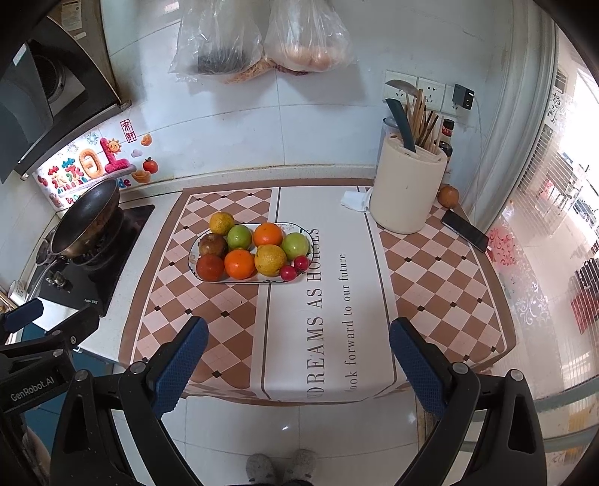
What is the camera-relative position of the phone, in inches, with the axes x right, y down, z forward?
(17.1, -3.5, 21.0)

